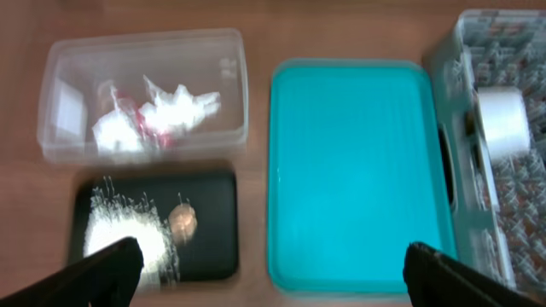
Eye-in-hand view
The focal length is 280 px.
- From where this photo was taken, how far away is the spot at (39, 185)?
[1] 49 cm
[2] 30 cm
- 1
- quick q: the spot at (460, 176) farther from cam than the spot at (49, 38)?
[1] Yes
[2] No
- 2
- camera to the spot at (421, 44) distance pls
[1] 115 cm
[2] 480 cm
[3] 235 cm
[4] 57 cm
- 4
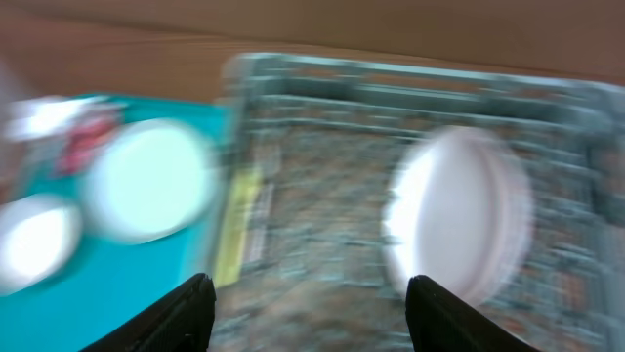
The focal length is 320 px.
- From where this photo was taken, how far away is the spot at (309, 124)?
[1] 85 cm
[2] 27 cm
[3] 151 cm
[4] 48 cm
- 4
- camera to the spot at (295, 114) distance pls
[1] 24 cm
[2] 6 cm
[3] 48 cm
[4] 12 cm
- 3
